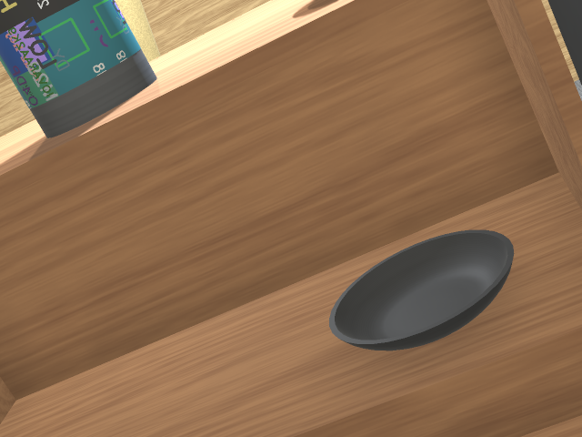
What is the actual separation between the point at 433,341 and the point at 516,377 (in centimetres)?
18.7

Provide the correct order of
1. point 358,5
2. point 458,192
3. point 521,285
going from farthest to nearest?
point 458,192 > point 521,285 > point 358,5

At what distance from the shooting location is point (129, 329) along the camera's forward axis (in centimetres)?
57.7

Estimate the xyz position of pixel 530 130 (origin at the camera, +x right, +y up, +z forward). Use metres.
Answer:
(0.135, 0.049, 0.508)

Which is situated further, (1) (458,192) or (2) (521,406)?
(2) (521,406)

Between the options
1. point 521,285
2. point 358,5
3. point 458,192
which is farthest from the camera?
point 458,192

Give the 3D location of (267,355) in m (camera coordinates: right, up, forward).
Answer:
(-0.012, -0.073, 0.481)

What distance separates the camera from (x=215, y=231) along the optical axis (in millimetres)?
547

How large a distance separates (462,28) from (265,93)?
0.114 meters

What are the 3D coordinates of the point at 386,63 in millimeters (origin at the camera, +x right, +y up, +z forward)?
(53, 86, 501)

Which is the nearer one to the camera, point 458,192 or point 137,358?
point 458,192

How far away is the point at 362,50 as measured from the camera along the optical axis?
49.9 centimetres

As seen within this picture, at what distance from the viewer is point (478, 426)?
0.581m

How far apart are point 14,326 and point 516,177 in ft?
1.079

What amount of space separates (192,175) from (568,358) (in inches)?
10.13

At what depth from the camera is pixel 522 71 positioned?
1.467 ft

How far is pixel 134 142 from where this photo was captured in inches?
20.88

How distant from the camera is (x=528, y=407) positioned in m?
0.573

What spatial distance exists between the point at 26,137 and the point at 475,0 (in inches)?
9.69

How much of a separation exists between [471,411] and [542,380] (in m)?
0.049

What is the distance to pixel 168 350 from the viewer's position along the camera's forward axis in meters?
0.555

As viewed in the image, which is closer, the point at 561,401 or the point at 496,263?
the point at 496,263

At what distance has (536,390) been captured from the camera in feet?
1.863
